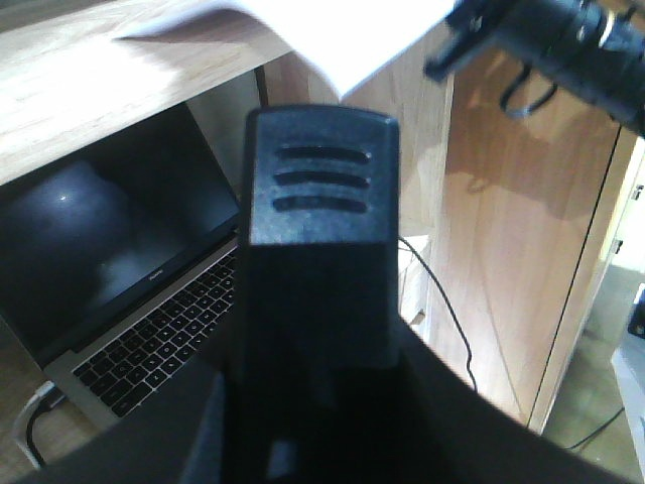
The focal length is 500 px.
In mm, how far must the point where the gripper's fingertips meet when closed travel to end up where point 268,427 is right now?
35

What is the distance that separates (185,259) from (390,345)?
1.935 ft

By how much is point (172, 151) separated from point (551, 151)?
1.682 ft

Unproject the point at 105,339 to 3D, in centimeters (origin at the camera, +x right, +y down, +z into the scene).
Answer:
(-22.8, 13.4, 56.1)

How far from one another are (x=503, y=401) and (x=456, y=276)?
28.4 centimetres

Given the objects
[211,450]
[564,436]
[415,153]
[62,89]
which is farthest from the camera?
[564,436]

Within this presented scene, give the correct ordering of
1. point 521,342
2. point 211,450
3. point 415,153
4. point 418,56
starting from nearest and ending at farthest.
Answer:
point 211,450 → point 418,56 → point 415,153 → point 521,342

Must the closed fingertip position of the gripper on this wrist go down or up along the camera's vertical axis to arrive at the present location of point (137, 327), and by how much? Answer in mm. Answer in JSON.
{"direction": "down", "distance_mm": 93}

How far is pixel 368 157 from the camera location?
0.324ft

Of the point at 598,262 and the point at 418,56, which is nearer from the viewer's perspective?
the point at 418,56

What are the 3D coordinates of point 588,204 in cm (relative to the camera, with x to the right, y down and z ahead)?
(38.9, -2.1, 69.9)

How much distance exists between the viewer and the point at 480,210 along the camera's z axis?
0.82m

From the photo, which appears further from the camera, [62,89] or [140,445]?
[62,89]

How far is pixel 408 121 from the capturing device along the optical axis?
2.062 ft

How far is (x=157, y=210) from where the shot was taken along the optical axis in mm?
625

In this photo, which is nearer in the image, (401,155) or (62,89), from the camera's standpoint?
(62,89)

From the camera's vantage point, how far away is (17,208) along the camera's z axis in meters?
0.52

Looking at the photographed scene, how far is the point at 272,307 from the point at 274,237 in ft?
0.04

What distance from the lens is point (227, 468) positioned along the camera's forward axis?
0.272 ft

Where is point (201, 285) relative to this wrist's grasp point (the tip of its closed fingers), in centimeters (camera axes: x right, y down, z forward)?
(-13.4, 5.3, 49.8)

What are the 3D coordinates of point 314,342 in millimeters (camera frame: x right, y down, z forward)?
(1, 22, 90)

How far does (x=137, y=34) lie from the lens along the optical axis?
1.175 ft

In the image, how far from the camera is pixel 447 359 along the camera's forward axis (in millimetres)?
1002

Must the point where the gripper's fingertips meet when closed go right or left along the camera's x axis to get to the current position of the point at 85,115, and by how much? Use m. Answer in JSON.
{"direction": "left", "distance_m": 0.116}

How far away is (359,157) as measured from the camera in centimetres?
9.8

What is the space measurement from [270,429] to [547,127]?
696mm

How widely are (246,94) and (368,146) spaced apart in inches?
28.58
